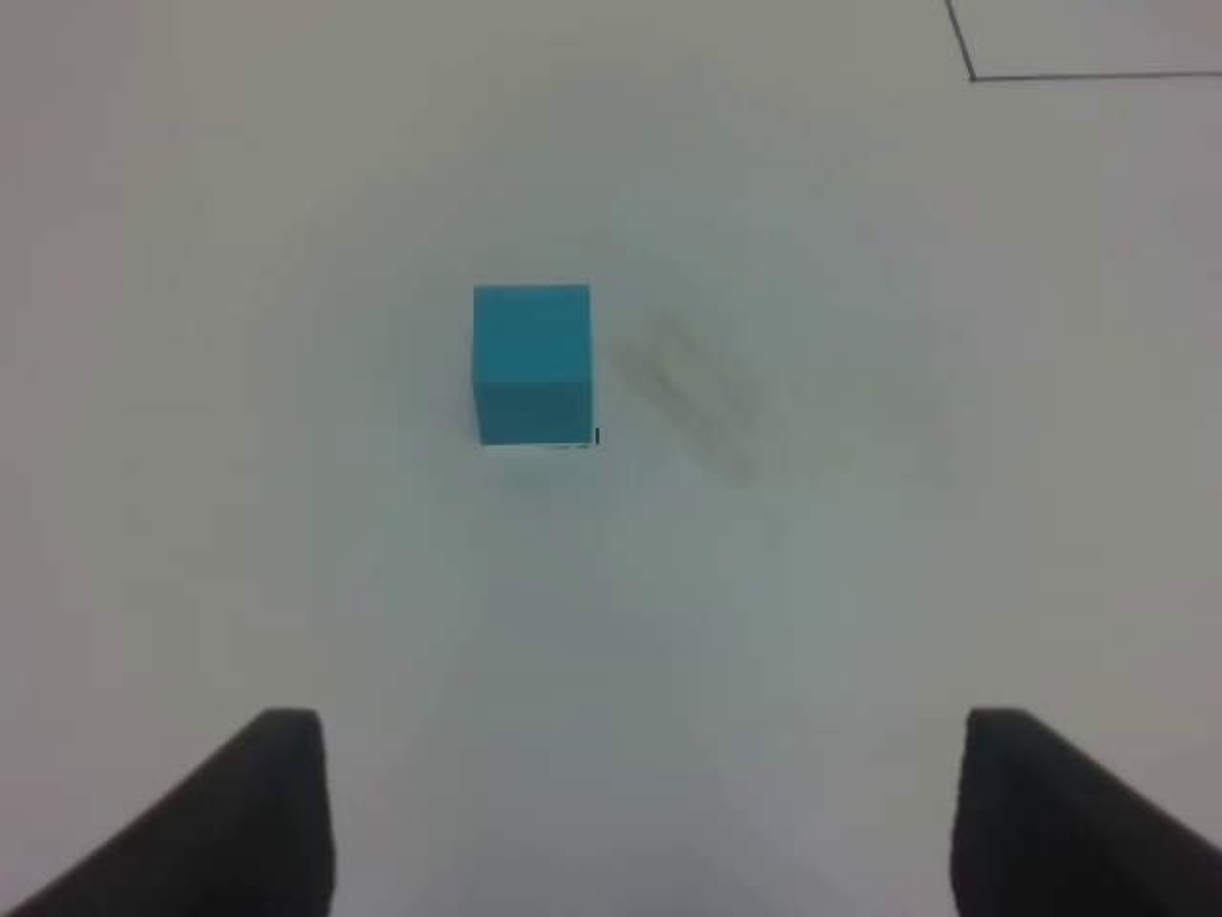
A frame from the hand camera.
The matte cyan-blue cube is roughly 4 cm across.
Measured from the camera, the matte cyan-blue cube is 37 cm away.
In real life, the matte cyan-blue cube is about 6 cm long.
